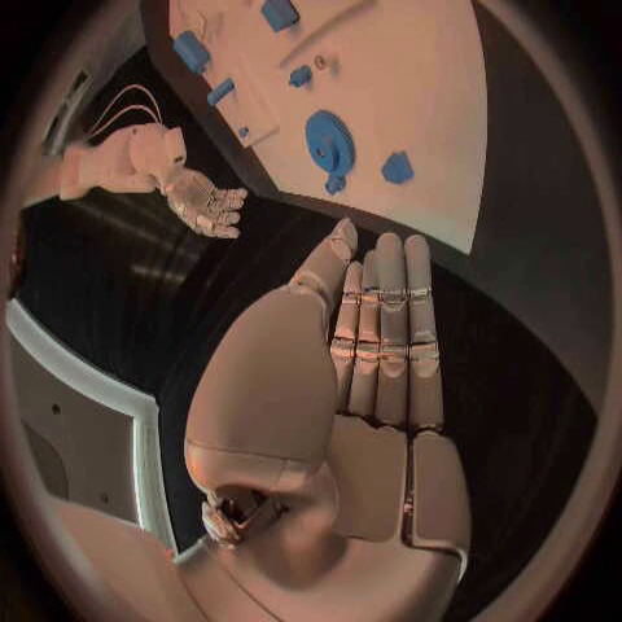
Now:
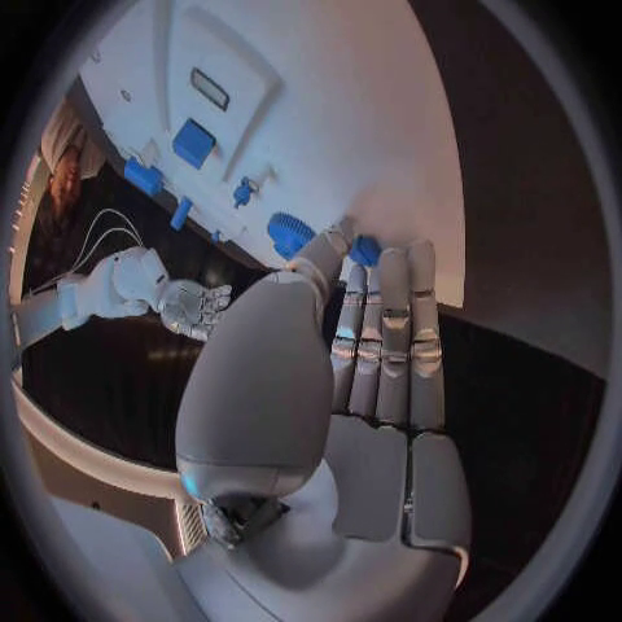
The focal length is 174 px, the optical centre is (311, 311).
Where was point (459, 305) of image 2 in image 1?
[467, 252]
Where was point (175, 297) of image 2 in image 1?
[185, 184]
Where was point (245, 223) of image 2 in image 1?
[279, 123]
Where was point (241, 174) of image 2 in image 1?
[303, 61]
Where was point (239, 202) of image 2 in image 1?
[294, 81]
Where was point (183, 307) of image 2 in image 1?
[191, 196]
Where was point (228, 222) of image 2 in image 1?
[262, 118]
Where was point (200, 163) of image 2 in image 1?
[280, 26]
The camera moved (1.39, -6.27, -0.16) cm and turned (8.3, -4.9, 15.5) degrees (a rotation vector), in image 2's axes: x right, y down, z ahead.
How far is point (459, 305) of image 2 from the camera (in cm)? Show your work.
Match in image 1: (467, 252)
Lens distortion: too large to triangulate
Depth by eye ≈ 11.7 cm
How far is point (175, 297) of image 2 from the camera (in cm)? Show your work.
Match in image 1: (185, 184)
Lens distortion: too large to triangulate
Depth by eye ≈ 27.1 cm
